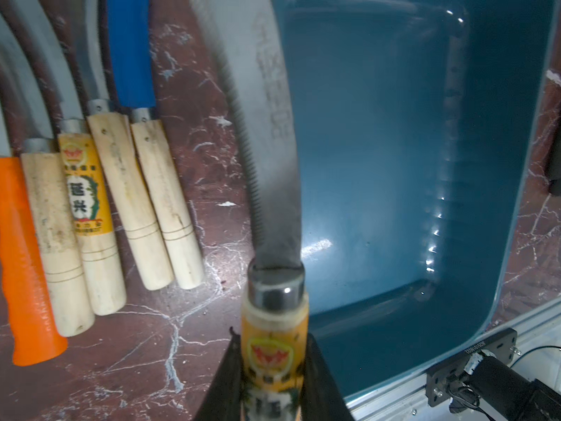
| farther one between the spot at (441,385) and the blue blade seen at (131,55) | the spot at (441,385) |
| nearer the camera, the spot at (269,367) or the spot at (391,38) | the spot at (269,367) |
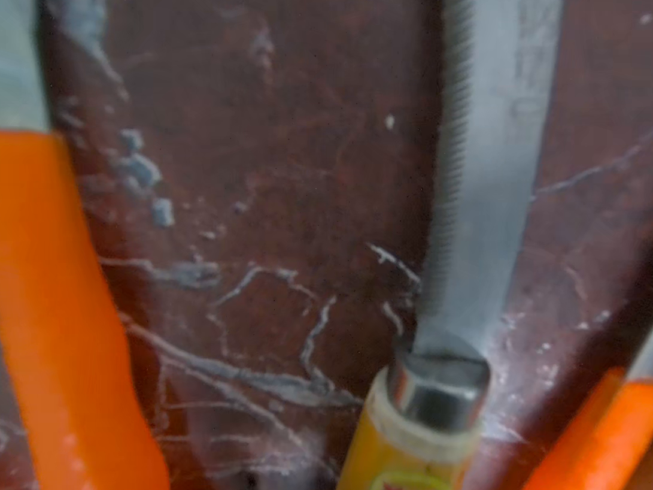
| farther one between the spot at (320,478) and the spot at (21,311) | the spot at (320,478) |
